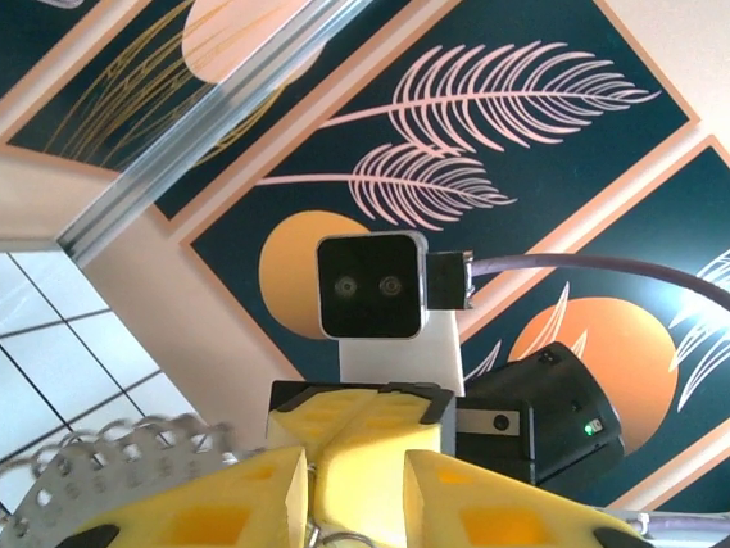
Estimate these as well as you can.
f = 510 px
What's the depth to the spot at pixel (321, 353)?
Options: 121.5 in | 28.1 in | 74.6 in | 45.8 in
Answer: 28.1 in
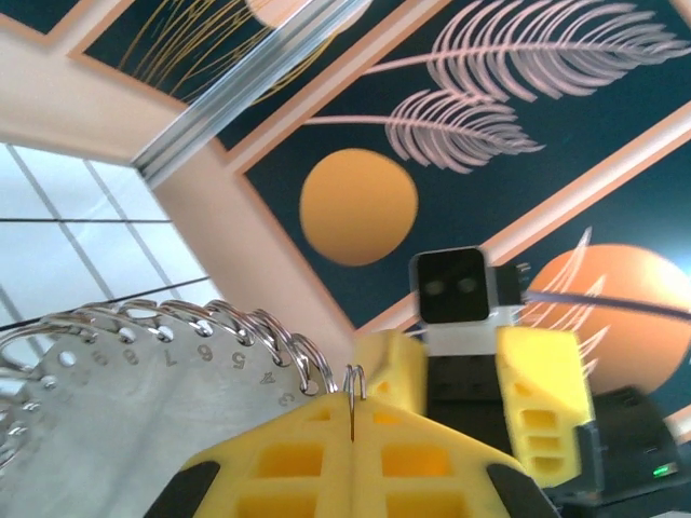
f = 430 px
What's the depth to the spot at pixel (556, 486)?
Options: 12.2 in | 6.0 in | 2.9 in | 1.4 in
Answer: 6.0 in
